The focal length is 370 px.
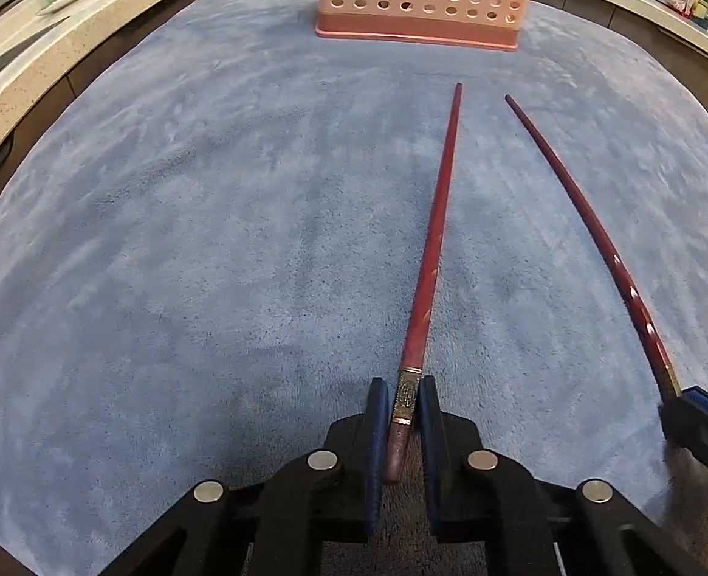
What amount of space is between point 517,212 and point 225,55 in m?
0.257

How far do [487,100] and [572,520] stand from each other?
24.3 cm

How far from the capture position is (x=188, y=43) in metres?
0.277

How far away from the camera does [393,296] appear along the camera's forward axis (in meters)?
0.144

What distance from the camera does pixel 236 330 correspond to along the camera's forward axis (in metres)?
0.136

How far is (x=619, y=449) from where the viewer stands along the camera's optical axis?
109mm

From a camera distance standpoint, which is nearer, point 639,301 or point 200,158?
point 639,301

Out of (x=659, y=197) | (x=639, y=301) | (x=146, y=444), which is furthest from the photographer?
(x=659, y=197)

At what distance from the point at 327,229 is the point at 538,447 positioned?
0.121m

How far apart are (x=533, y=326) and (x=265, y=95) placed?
0.206m

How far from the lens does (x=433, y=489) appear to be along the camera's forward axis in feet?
0.236

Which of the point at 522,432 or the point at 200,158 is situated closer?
the point at 522,432

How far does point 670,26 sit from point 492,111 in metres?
0.798

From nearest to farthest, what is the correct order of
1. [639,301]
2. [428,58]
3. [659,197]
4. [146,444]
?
[146,444] < [639,301] < [659,197] < [428,58]

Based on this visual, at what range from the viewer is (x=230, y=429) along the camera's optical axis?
0.387 feet

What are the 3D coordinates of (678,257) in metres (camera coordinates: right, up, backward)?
(0.186, 0.019, -0.156)

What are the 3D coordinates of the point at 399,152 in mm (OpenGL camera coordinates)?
(22, 70, -185)

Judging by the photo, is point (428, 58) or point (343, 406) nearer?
point (343, 406)

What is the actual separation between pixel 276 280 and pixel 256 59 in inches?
8.03

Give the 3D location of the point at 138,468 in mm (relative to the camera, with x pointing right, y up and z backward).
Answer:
(-81, -64, -109)

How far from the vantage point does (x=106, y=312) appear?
5.47 inches

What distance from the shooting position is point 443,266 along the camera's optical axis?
15.0 cm

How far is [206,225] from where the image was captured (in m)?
0.161
